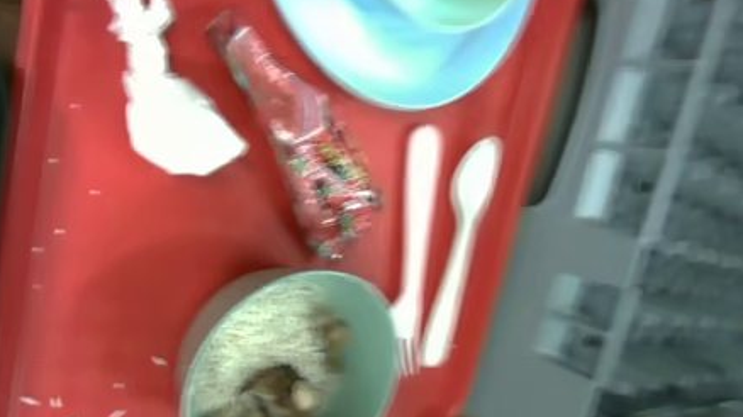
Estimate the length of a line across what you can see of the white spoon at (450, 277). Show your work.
Physical span ≈ 15.8 cm
Edge pixels: (428, 366), (485, 137)
Apparent span = √((485 - 428)² + (366 - 137)²) = 236 px
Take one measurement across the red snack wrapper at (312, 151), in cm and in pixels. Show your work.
Physical span ≈ 11.6 cm
Edge pixels: (256, 34), (354, 238)
Apparent span = √((354 - 256)² + (238 - 34)²) = 226 px
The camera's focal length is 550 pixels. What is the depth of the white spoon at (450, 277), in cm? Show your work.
Depth = focal length × physical span / apparent span = 550 × 15.8 / 236 = 36.8 cm
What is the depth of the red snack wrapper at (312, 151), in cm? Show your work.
Depth = focal length × physical span / apparent span = 550 × 11.6 / 226 = 28.2 cm
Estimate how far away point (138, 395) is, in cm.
27.0
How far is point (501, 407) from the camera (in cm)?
40.0
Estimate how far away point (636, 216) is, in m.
0.335
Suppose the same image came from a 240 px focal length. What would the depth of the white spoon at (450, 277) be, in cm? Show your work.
Depth = focal length × physical span / apparent span = 240 × 15.8 / 236 = 16.1 cm
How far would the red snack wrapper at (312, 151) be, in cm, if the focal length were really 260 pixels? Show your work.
Depth = focal length × physical span / apparent span = 260 × 11.6 / 226 = 13.3 cm
